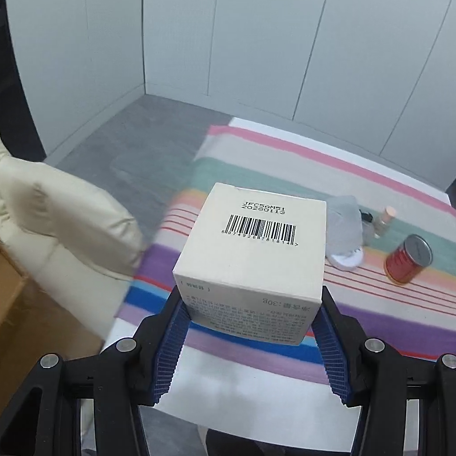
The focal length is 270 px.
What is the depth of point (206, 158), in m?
0.468
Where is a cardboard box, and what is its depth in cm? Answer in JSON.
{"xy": [248, 271], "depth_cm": 8.6}
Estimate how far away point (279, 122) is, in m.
1.307
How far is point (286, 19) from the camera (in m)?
0.899
